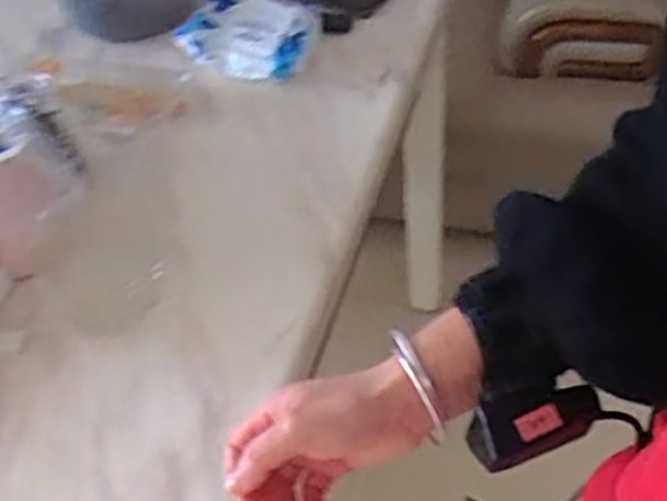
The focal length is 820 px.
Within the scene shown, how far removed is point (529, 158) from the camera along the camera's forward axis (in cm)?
194.2

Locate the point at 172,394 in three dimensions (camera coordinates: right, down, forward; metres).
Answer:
(-0.144, 0.128, 0.728)

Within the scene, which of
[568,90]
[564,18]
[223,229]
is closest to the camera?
[223,229]

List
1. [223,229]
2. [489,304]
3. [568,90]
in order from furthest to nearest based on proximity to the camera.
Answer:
[568,90] > [223,229] > [489,304]

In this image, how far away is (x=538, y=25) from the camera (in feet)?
5.340

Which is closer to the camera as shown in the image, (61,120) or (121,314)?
(121,314)

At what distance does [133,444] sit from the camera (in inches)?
27.11

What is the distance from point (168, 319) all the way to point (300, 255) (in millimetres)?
153

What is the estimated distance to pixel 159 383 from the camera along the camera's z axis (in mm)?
734

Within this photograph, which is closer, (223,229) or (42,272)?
(42,272)

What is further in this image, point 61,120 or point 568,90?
point 568,90

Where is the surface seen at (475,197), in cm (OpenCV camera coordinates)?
(33.2, -12.2, 194.0)

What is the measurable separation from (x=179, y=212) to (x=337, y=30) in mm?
422

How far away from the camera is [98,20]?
118.5 centimetres

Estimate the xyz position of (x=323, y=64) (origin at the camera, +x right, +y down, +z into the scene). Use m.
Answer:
(-0.013, -0.245, 1.098)

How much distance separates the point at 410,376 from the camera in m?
0.454

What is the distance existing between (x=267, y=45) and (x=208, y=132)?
0.162 m

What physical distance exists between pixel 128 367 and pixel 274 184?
28.3cm

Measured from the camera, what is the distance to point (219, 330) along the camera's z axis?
0.772 m

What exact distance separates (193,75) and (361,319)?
0.828 m

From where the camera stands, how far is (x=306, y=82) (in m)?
1.075

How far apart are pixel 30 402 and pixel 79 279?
4.90 inches

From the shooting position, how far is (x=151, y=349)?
0.752m
